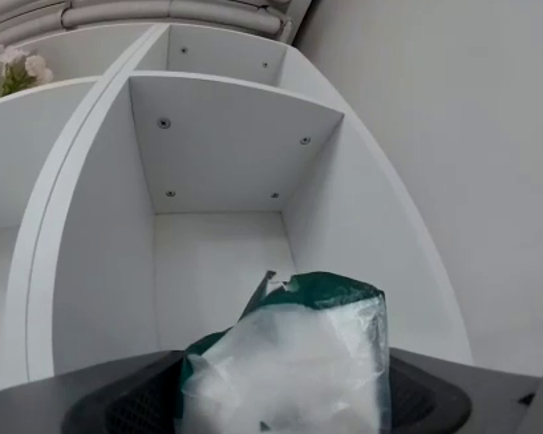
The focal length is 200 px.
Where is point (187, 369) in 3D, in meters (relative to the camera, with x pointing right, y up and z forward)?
(-0.032, -0.055, 0.058)

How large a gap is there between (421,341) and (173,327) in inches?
12.24

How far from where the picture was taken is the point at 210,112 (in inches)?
8.39

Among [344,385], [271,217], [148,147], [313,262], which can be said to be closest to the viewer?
[344,385]

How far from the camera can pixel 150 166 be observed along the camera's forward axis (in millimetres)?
251

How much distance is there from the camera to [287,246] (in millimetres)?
357

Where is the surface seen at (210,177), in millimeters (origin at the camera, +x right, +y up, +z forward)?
(-89, 60, 290)

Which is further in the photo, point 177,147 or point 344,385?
point 177,147

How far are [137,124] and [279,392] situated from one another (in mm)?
273

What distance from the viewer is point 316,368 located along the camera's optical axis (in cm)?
5.7

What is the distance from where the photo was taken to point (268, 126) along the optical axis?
244mm

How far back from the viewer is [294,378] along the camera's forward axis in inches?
2.22

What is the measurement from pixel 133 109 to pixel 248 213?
0.244m

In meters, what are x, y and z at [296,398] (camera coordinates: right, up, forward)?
(0.009, -0.063, 0.052)

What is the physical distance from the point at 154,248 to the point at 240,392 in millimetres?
304

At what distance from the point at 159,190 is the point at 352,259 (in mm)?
291

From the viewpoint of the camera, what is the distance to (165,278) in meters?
0.281

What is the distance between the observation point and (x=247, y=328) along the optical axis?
0.066 metres

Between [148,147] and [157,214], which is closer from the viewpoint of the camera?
[148,147]

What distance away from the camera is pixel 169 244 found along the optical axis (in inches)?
12.13

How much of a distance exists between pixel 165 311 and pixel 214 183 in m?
0.206

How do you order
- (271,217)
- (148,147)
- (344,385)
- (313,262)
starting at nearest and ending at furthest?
(344,385), (148,147), (313,262), (271,217)

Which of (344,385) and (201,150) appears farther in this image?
(201,150)
